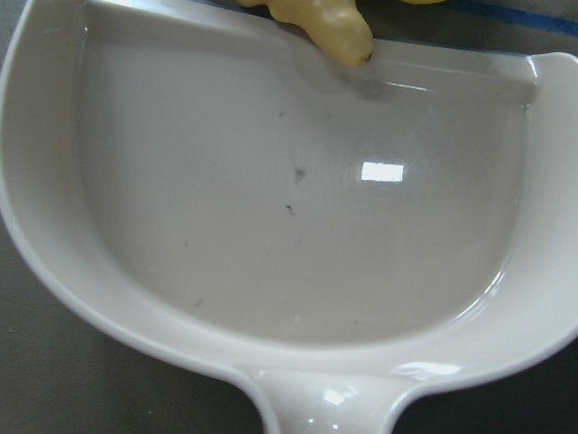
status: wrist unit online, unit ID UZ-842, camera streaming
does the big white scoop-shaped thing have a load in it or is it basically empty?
It's basically empty, with just a few dark specks or marks on it.
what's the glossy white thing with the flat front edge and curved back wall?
It looks like a dustpan.
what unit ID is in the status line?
UZ-842
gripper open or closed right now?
Can't tell, no clearly identifiable gripper jaws are in view.
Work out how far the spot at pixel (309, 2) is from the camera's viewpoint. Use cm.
21.0 cm
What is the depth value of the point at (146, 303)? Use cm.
18.3 cm
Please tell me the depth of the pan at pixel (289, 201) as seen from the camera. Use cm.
20.4 cm
